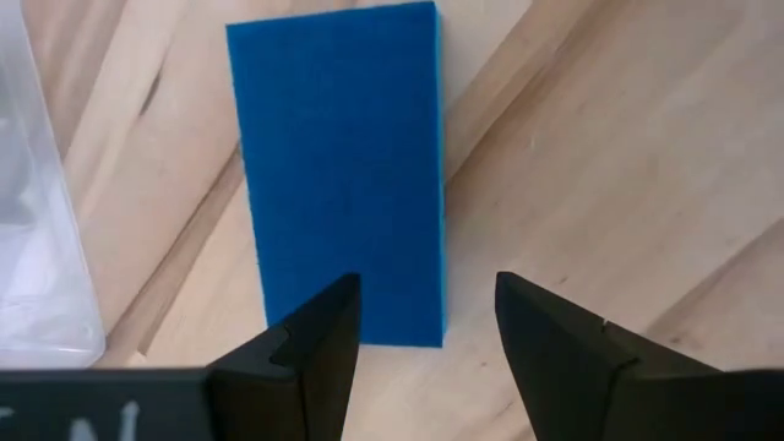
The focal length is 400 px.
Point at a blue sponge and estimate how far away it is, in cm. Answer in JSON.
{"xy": [336, 69], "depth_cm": 11.6}
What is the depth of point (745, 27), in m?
0.103
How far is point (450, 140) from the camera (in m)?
0.126
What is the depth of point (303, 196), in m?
0.127
